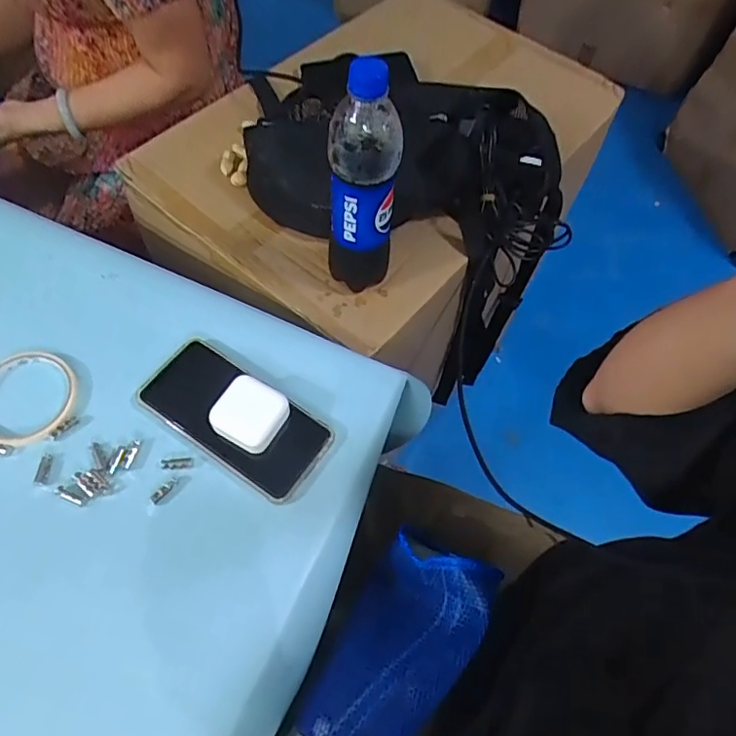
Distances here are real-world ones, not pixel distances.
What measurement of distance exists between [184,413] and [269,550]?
14.4 centimetres

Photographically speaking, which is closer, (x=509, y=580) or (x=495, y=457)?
(x=509, y=580)

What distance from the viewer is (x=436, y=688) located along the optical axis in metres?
0.412

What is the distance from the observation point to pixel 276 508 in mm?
447

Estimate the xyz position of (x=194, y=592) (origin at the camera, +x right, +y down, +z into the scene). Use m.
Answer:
(-0.128, 0.165, 0.410)

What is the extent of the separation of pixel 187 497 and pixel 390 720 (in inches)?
8.93

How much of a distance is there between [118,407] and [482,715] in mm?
407

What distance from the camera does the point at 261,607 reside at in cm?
41.0

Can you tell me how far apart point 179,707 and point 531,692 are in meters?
0.274

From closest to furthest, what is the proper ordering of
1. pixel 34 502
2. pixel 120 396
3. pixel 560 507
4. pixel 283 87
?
pixel 34 502
pixel 120 396
pixel 283 87
pixel 560 507

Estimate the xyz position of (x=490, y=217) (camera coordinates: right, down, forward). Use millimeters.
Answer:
(138, -170, 630)

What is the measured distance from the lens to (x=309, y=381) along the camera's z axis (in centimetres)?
51.2

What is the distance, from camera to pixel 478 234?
2.061 feet

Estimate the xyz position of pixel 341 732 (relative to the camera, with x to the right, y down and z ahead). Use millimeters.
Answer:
(-19, 260, 397)

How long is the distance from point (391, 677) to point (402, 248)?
41.3 centimetres

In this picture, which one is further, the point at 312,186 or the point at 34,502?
the point at 312,186

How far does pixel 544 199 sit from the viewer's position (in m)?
0.673

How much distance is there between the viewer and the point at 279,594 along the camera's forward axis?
1.361ft

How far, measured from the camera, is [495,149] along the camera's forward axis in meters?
0.642

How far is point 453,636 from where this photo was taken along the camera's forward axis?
437 millimetres

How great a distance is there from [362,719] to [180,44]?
0.854 meters

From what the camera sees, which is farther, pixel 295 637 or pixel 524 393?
pixel 524 393

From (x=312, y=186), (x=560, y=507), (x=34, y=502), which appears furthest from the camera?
(x=560, y=507)
